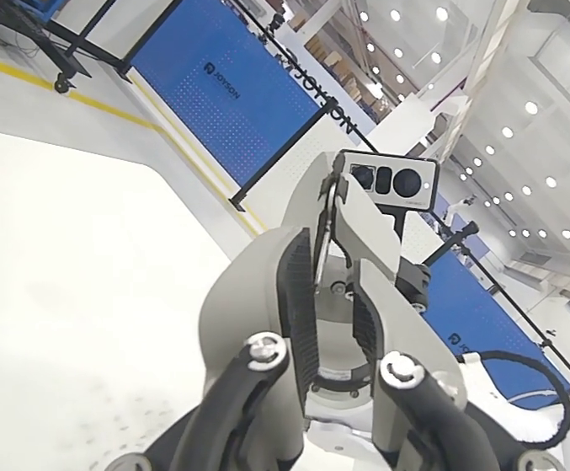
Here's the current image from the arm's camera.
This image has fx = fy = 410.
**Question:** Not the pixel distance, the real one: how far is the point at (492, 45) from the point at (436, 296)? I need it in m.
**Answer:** 3.34 m

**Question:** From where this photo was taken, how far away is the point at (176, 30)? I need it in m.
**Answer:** 3.59 m

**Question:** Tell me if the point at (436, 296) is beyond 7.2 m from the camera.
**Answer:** No

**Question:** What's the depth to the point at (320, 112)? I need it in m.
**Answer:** 3.28 m

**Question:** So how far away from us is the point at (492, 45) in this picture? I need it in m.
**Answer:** 4.59 m

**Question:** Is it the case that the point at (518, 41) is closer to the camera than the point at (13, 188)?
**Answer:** No

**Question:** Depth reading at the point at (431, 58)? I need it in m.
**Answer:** 6.30 m

